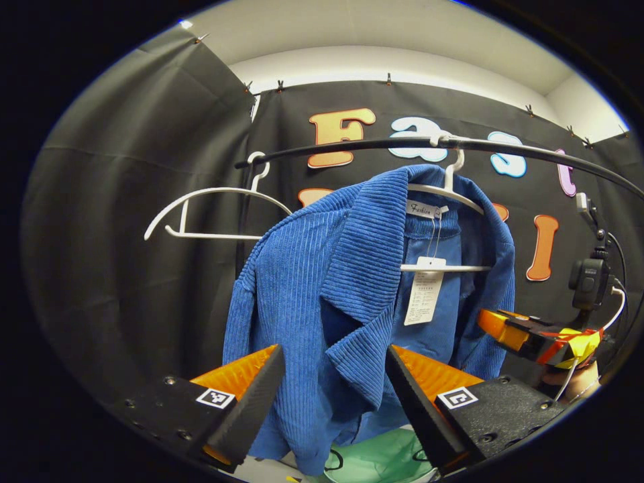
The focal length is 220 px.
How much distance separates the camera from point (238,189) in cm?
36.0 centimetres

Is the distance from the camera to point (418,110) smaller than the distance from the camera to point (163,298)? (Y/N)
N

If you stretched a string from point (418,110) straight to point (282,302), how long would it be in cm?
92.5 centimetres

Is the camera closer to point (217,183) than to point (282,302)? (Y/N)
N

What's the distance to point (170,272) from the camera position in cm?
57.0 centimetres

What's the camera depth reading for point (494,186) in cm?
54.8 centimetres

